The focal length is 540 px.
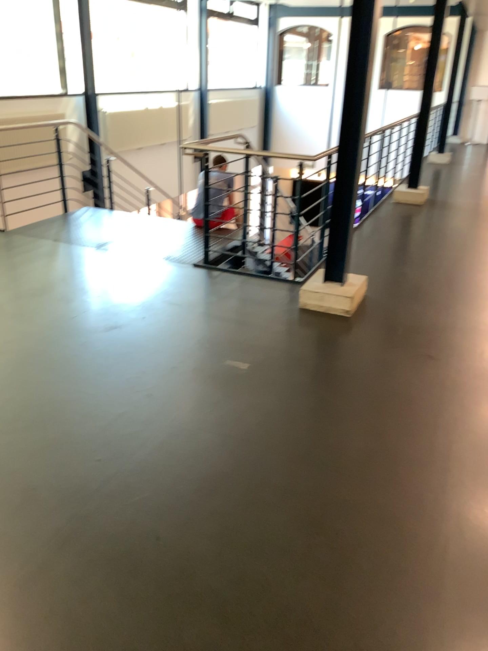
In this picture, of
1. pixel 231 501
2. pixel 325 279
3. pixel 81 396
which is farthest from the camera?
pixel 325 279

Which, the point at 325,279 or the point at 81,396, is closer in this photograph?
the point at 81,396

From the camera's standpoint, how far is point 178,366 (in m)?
3.11

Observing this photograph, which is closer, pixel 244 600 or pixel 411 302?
pixel 244 600

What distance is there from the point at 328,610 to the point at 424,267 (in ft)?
12.0

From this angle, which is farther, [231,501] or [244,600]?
[231,501]

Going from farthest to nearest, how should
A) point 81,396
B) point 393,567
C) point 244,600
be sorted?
point 81,396 → point 393,567 → point 244,600

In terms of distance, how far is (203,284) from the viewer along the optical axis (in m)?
4.28

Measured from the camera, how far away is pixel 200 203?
461 centimetres

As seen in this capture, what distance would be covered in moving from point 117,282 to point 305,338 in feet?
5.47

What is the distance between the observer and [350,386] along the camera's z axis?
295cm

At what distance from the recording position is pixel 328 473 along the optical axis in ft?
7.53

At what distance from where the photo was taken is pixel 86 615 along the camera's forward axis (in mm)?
1664

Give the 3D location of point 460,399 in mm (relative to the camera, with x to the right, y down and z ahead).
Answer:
(1143, 425, 2854)

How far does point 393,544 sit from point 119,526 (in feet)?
3.28

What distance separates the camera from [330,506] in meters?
2.12

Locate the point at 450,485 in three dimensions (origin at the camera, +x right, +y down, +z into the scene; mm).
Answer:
(855, 691, 2240)

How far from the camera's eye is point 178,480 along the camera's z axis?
2230 millimetres

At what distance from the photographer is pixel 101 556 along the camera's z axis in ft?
6.11

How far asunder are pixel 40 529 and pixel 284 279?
288 cm

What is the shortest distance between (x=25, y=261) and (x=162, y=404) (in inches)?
105

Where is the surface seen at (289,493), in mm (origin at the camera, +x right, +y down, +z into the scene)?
(188, 703, 2178)

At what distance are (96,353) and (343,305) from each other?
1.70 m
